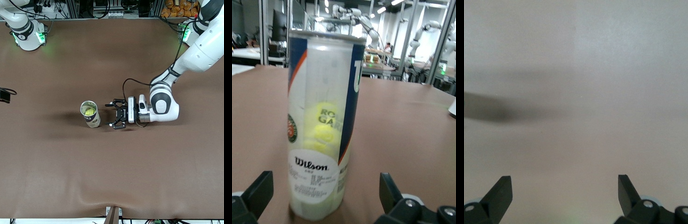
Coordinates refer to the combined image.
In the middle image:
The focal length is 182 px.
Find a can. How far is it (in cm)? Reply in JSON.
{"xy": [322, 70], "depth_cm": 15.3}
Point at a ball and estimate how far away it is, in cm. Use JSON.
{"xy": [323, 125], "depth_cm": 17.1}
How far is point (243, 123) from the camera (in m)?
0.43
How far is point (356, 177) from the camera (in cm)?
30.1
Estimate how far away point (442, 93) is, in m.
1.05
